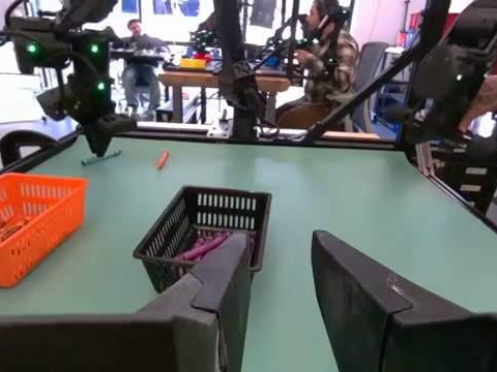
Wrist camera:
How much approach distance remains between the fingertips and the orange bin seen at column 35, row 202?
Answer:
305 millimeters
Is the gripper more to the left than the orange bin is? Reply YES or NO.
Answer:
NO
